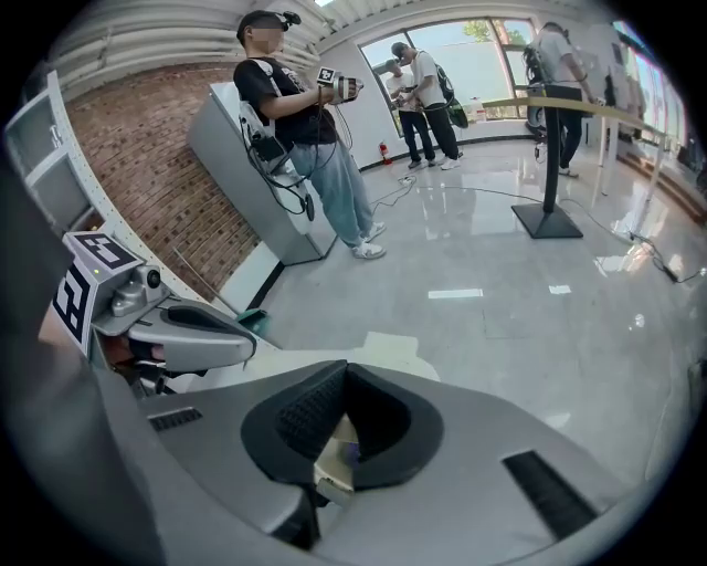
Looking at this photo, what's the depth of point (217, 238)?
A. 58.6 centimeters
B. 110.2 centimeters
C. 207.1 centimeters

B

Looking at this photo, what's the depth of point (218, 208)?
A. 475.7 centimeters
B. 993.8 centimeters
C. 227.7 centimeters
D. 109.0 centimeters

D

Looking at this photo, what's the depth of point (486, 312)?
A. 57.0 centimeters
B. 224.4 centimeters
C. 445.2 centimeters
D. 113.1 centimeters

A

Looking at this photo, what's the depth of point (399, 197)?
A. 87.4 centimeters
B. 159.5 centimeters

B

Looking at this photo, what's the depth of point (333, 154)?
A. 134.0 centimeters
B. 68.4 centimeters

B

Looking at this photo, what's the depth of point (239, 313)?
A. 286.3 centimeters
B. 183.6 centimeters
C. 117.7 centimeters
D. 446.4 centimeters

C

